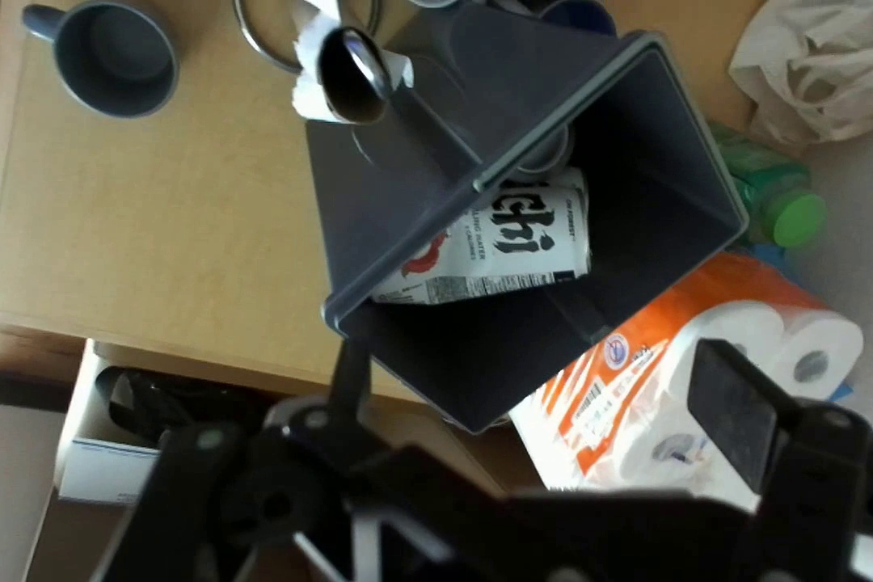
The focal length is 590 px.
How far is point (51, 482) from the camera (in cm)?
135.7
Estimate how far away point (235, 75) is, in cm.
57.9
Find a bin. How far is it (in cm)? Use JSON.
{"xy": [520, 75], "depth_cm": 33.8}
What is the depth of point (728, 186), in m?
0.315
